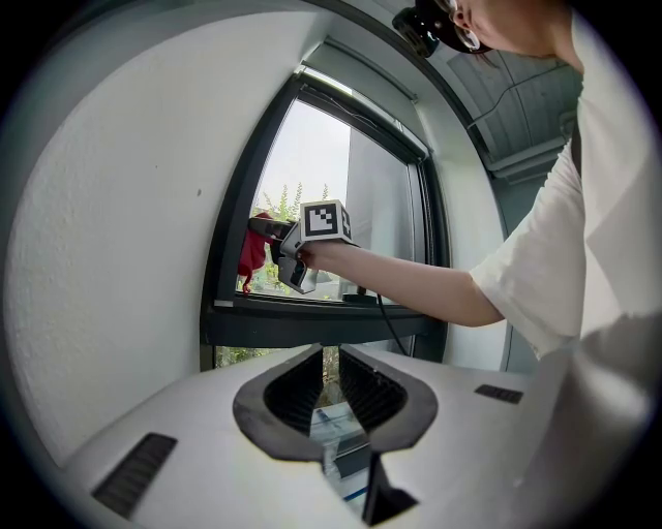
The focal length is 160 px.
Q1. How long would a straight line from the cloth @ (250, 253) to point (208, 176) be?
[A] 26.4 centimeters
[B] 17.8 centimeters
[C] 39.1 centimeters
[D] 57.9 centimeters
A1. B

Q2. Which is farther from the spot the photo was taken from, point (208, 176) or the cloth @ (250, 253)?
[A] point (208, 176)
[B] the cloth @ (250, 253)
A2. B

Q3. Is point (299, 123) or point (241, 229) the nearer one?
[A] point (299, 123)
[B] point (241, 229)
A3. B

